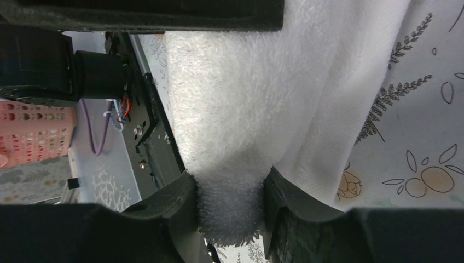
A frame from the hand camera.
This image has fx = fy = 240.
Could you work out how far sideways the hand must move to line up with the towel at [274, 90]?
1.8 centimeters right
